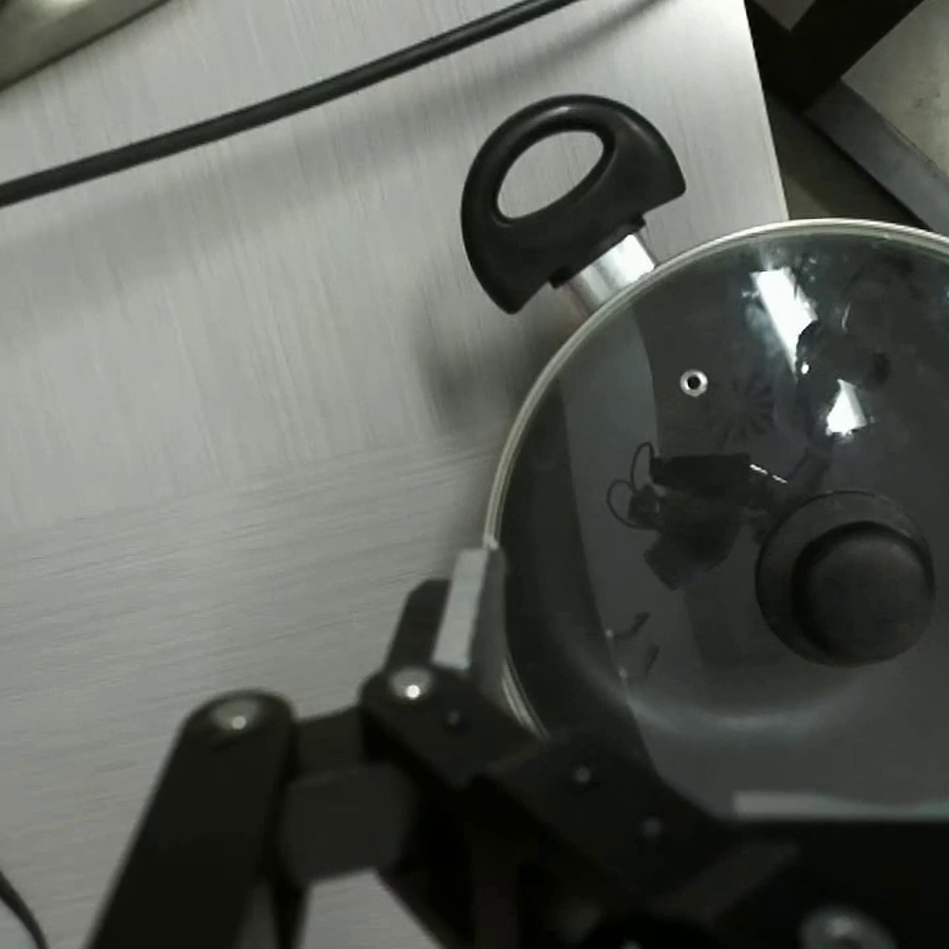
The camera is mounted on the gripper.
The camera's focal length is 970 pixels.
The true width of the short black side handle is 8.1 cm.
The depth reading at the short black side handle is 34.9 cm.
